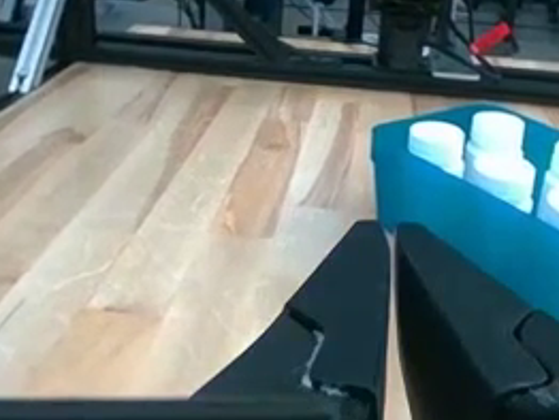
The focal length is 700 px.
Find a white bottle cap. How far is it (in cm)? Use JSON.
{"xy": [434, 135], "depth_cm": 44.5}
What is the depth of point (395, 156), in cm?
44.6
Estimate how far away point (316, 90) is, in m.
0.747
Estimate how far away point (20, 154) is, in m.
0.543
